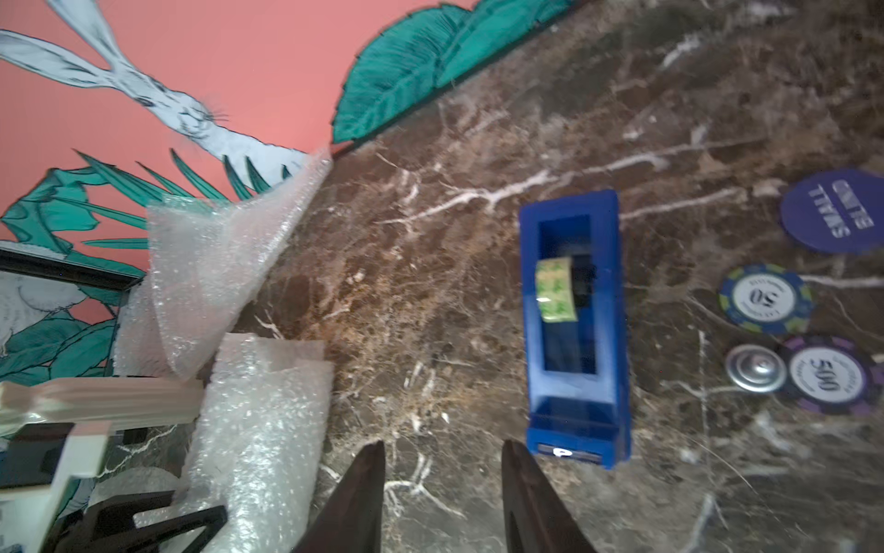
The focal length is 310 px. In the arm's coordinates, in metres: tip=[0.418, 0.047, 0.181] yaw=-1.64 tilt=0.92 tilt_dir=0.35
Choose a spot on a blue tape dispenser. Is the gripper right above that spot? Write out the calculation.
Blue tape dispenser: at (577, 326)
Spot straight below the gripper: (544, 428)
Offset right in the picture ≈ 0.037 m
Offset up in the picture ≈ 0.057 m
Picture right, in the arm's axes = (cos(yaw), sin(yaw)) = (cos(-1.64), sin(-1.64)) = (-0.069, -0.998)
Picture up, in the arm's axes = (-sin(yaw), cos(yaw)) = (0.998, -0.069)
Move = offset right × picture right + offset up × picture up = 0.037 × (-0.069, -0.998) + 0.057 × (0.998, -0.069) = (0.054, -0.041) m
Target = tip + move = (0.418, 0.047) + (0.054, -0.041) = (0.472, 0.006) m
Distance to move = √(0.054² + (-0.041)²) = 0.068 m
Lined up (within 0.02 m)? 0.068 ≥ 0.02, so no
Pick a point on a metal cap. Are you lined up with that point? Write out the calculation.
Metal cap: at (754, 369)
Spot straight below the gripper: (544, 428)
Offset right in the picture ≈ 0.122 m
Offset up in the picture ≈ 0.034 m
Picture right, in the arm's axes = (cos(yaw), sin(yaw)) = (cos(-1.64), sin(-1.64)) = (-0.069, -0.998)
Picture up, in the arm's axes = (-sin(yaw), cos(yaw)) = (0.998, -0.069)
Move = offset right × picture right + offset up × picture up = 0.122 × (-0.069, -0.998) + 0.034 × (0.998, -0.069) = (0.026, -0.124) m
Target = tip + move = (0.418, 0.047) + (0.026, -0.124) = (0.444, -0.077) m
Distance to move = √(0.026² + (-0.124)²) = 0.127 m
Lined up (within 0.02 m)? 0.127 ≥ 0.02, so no
